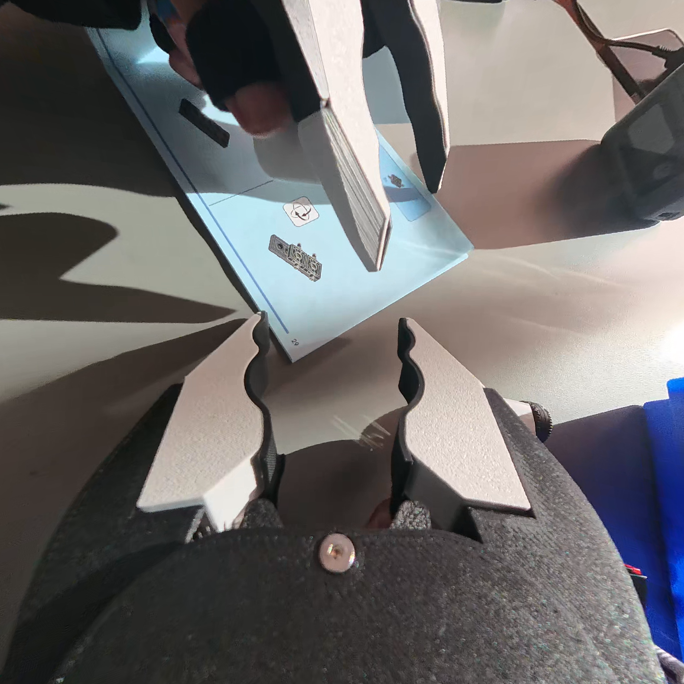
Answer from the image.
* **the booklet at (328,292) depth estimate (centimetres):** 16
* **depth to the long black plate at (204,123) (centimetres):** 17
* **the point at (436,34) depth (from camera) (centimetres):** 14
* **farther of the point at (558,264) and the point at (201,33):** point at (558,264)
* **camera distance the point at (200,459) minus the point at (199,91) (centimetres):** -11
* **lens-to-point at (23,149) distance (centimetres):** 15
